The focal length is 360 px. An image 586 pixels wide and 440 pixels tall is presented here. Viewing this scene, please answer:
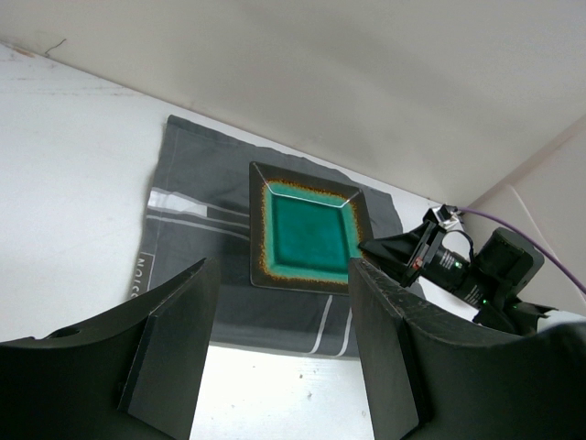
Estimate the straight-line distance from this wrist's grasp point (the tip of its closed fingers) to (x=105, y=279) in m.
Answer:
0.366

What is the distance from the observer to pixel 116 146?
55.7 cm

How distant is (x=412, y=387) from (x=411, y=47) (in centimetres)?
69.1

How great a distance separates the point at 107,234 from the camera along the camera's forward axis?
0.468 m

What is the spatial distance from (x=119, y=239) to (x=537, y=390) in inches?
19.85

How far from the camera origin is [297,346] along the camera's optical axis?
19.81 inches

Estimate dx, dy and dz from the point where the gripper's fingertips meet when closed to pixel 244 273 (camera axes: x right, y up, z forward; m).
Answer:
(-0.070, -0.056, 0.384)

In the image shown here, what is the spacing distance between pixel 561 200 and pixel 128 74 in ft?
3.171

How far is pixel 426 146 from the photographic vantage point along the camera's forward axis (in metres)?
0.829

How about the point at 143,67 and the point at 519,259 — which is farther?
the point at 143,67

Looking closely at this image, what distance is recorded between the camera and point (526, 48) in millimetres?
659

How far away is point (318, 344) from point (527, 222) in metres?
0.693

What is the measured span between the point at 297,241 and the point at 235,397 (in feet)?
0.724

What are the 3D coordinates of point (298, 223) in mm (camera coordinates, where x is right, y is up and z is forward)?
(5, 3, 545)

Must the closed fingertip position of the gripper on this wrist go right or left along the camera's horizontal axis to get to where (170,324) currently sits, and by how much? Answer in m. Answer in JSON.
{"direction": "left", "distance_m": 0.027}

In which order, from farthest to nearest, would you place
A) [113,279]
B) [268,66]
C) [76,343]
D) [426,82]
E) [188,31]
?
1. [426,82]
2. [268,66]
3. [188,31]
4. [113,279]
5. [76,343]

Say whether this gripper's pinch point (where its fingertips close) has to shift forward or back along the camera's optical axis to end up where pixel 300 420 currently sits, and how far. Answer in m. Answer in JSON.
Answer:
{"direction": "forward", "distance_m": 0.306}

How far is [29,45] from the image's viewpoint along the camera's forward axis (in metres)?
0.573

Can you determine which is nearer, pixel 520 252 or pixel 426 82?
pixel 520 252

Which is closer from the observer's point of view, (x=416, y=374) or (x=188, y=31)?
(x=416, y=374)

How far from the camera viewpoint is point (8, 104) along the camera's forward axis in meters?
0.505

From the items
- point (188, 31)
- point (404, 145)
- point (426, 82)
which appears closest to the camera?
point (188, 31)

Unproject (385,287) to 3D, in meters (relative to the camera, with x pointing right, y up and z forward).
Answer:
(0.027, -0.018, 0.106)

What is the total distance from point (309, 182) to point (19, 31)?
512mm

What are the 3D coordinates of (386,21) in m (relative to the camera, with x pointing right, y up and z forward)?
(0.153, 0.342, 0.597)

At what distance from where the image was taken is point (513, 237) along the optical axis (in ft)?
1.598

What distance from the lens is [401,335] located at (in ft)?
0.250
